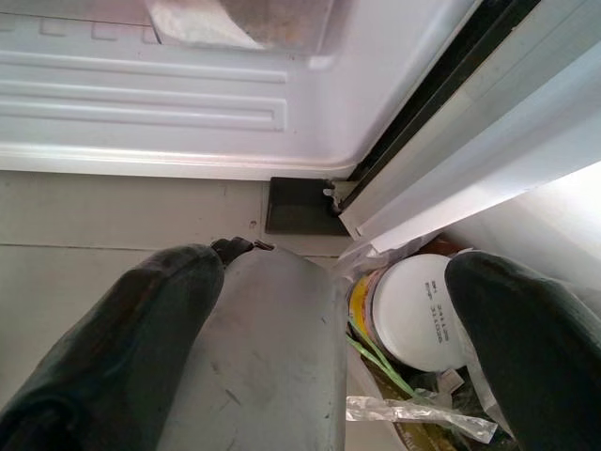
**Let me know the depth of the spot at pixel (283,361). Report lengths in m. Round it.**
Somewhere near 0.11 metres.

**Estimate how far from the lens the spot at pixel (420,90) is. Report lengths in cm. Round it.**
I'd estimate 24 centimetres.

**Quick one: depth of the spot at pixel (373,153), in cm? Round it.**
Around 34 centimetres.

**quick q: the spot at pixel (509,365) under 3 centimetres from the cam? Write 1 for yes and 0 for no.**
0

